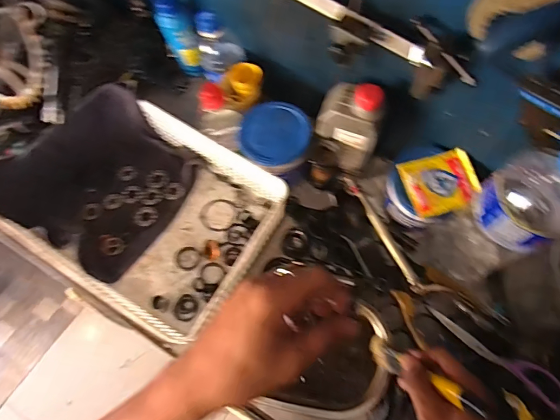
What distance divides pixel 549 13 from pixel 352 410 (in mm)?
471

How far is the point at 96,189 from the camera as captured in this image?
651mm

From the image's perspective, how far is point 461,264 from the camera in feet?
1.86

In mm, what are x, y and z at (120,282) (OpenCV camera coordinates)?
(-221, 101, 595)

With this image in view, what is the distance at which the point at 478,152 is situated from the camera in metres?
0.51

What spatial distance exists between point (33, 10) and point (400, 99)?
44.2cm

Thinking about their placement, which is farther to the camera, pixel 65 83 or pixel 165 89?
pixel 165 89

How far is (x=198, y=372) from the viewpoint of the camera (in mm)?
296

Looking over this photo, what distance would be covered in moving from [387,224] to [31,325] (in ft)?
4.32

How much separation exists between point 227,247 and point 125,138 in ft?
0.78

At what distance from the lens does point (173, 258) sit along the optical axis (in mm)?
605

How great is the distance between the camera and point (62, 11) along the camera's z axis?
43.4cm

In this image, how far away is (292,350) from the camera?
295 mm

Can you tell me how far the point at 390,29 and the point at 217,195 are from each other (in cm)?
35.8

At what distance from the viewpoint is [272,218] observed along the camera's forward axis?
568 millimetres

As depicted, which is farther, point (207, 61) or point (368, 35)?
point (207, 61)

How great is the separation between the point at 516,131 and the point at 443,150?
11.1 cm

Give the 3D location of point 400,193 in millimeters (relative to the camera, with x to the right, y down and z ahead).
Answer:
(168, -23, 548)

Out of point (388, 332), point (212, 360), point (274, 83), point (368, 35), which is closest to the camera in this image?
point (212, 360)

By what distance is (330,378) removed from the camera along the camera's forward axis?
55.3 cm

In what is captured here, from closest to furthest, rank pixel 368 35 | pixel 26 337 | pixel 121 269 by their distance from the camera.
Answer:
pixel 368 35 → pixel 121 269 → pixel 26 337

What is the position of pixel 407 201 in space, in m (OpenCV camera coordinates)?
(0.175, -0.012, 0.543)
